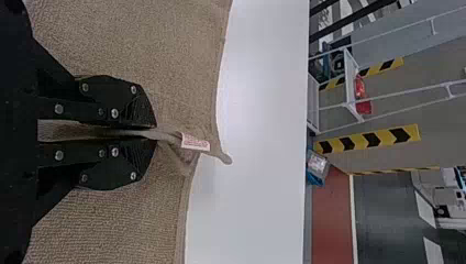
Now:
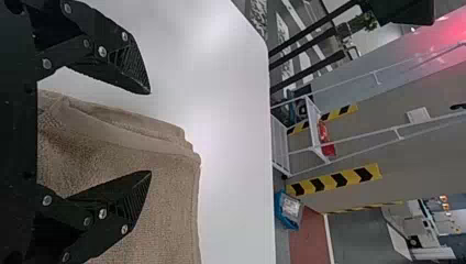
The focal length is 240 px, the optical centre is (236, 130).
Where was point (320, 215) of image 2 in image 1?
[346, 174]
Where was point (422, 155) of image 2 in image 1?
out of view
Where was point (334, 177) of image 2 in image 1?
[366, 137]
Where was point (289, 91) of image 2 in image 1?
[325, 44]
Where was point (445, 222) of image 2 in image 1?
out of view
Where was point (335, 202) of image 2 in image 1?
[364, 164]
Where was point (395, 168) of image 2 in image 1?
[438, 130]
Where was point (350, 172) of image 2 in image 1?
[384, 132]
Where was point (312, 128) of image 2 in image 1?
[348, 83]
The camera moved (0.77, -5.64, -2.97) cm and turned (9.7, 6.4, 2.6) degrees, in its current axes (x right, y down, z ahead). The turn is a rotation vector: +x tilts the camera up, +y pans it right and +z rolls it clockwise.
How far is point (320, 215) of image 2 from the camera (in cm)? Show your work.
In image 1: (346, 174)
Lens distortion: small
With the camera's turn undone = (346, 174) rotated by (-9.7, -6.4, -2.6) degrees = (322, 210)
Parallax in y = 210 - 215 = -5 px, too small to triangulate
Estimated depth: about 265.9 cm
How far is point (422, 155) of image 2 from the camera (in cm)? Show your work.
In image 1: out of view, so can't triangulate
Estimated depth: about 163.2 cm
